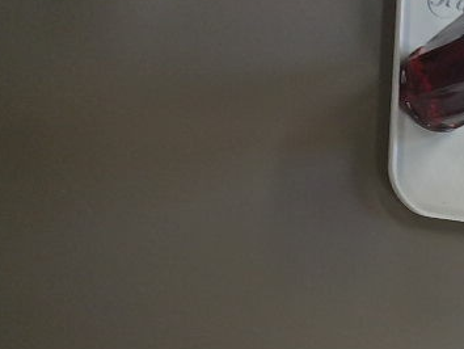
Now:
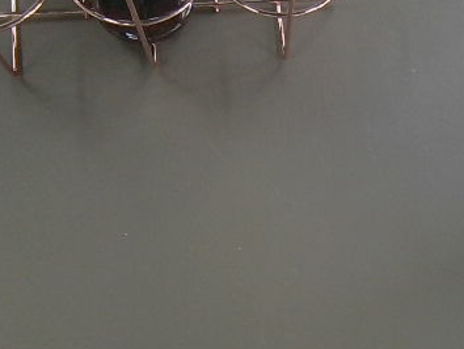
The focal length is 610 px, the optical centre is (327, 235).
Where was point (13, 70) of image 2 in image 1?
out of view
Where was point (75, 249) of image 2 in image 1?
out of view
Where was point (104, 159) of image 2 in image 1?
out of view
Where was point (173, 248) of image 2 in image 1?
out of view
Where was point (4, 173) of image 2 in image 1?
out of view
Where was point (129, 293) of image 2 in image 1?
out of view
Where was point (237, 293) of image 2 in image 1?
out of view
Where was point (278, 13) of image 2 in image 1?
out of view
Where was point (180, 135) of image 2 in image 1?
out of view
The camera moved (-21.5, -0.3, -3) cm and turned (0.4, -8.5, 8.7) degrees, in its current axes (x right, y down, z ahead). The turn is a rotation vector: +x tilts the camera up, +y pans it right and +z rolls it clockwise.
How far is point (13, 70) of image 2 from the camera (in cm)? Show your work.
In image 1: out of view, so can't triangulate
Depth by eye ≈ 39.6 cm
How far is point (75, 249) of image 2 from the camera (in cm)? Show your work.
In image 1: out of view, so can't triangulate
Depth by eye ≈ 38.3 cm
